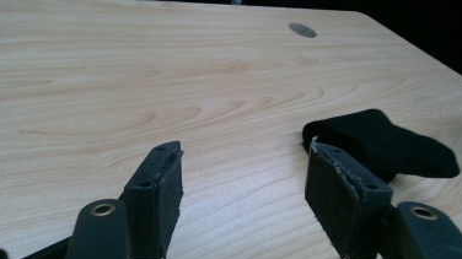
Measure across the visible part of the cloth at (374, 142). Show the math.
True size ≈ 11.5 cm
Endpoints: (317, 120), (455, 175)
Apparent size = √((455 − 317)² + (175 − 120)²) = 149 px
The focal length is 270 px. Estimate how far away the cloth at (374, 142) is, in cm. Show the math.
Depth = focal length × true size / apparent size = 270 × 11.5 / 149 = 20.8 cm
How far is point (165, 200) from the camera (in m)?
0.077
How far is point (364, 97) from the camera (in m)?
0.339
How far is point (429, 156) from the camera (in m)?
0.213
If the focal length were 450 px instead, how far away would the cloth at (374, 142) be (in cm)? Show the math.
Depth = focal length × true size / apparent size = 450 × 11.5 / 149 = 34.7 cm
